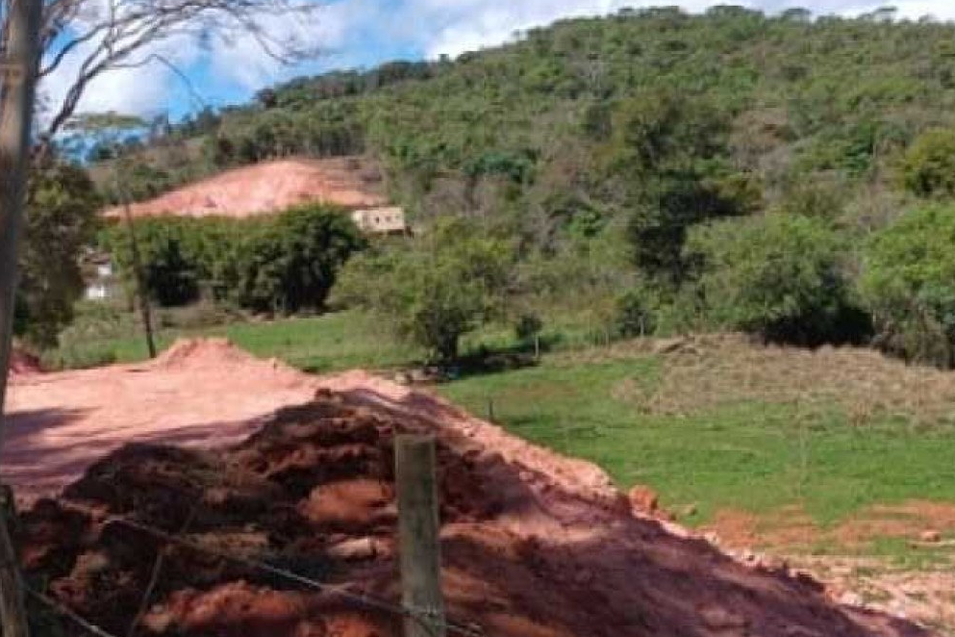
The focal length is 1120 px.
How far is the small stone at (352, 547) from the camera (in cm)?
449.6
